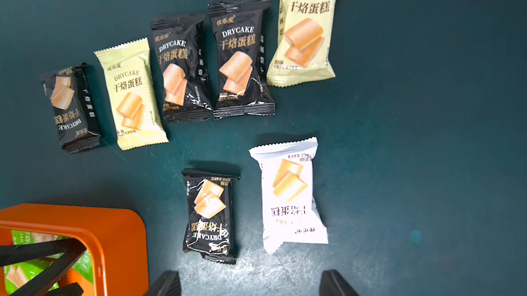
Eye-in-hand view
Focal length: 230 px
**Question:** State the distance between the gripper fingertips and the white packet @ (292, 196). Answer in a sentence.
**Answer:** The white packet @ (292, 196) is located 10.6cm from the end effector's fingertips.

